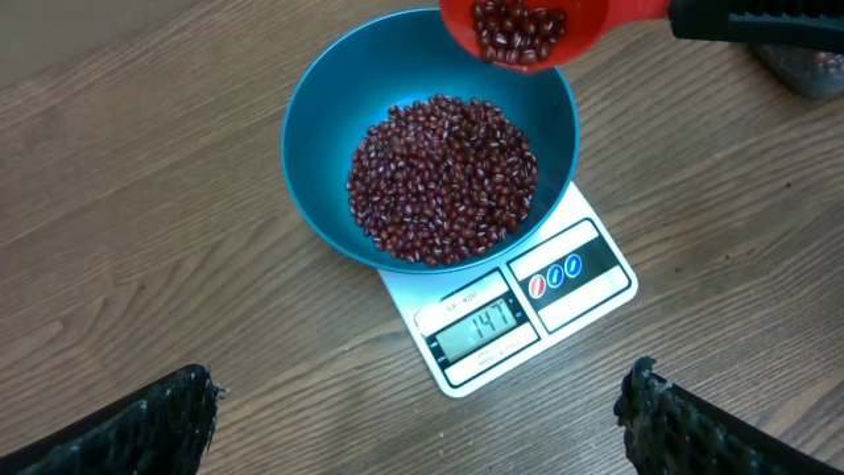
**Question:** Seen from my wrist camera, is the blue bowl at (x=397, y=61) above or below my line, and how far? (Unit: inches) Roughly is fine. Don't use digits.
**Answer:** Two inches up.

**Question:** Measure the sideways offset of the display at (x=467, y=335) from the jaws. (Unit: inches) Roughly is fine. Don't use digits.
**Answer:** One inch right.

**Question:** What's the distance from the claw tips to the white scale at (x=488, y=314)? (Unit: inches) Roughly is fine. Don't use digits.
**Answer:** Eight inches.

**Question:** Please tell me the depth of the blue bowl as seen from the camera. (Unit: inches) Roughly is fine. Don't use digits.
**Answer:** Eleven inches.

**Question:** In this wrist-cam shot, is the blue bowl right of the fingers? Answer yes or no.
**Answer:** No.

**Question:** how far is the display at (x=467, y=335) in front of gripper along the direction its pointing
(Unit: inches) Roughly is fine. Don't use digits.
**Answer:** Six inches.

